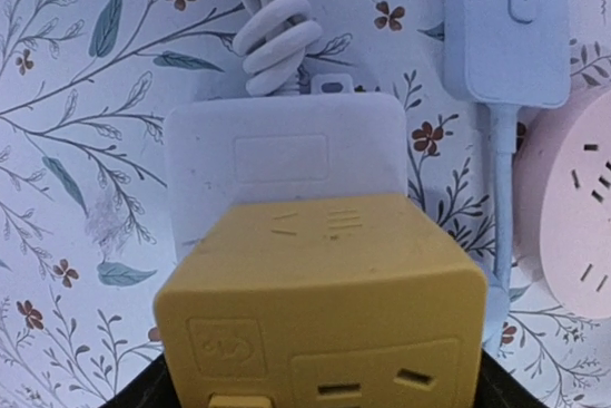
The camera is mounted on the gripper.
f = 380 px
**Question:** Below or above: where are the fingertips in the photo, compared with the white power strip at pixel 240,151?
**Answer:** below

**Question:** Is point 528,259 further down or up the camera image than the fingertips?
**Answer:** up

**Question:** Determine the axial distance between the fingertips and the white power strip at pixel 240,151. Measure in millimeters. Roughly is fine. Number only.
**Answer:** 42

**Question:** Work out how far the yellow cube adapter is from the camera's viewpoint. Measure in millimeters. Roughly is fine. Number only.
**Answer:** 58

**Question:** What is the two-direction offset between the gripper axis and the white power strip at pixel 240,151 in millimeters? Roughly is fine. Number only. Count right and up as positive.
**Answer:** -26, 41

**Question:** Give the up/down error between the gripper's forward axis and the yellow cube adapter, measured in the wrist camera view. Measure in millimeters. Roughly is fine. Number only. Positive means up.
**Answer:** 40

